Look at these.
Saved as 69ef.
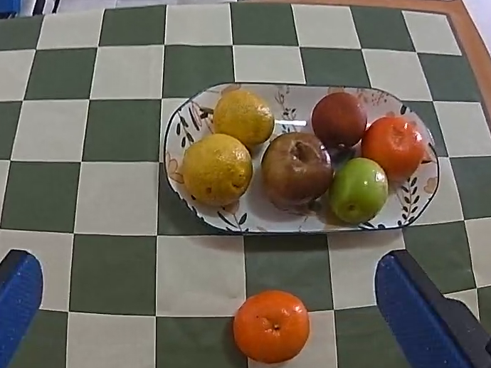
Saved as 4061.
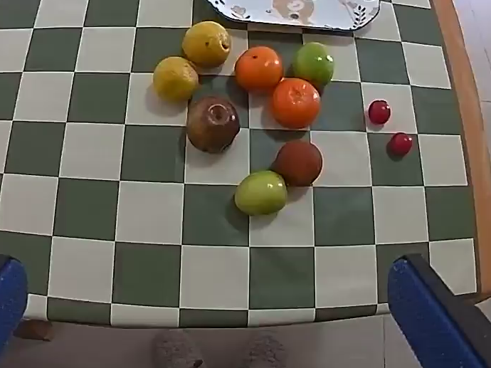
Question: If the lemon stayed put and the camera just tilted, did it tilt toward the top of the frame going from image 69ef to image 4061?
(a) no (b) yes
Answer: a

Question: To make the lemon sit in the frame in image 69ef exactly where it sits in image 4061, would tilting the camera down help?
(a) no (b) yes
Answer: b

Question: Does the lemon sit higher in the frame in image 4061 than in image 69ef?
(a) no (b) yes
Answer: b

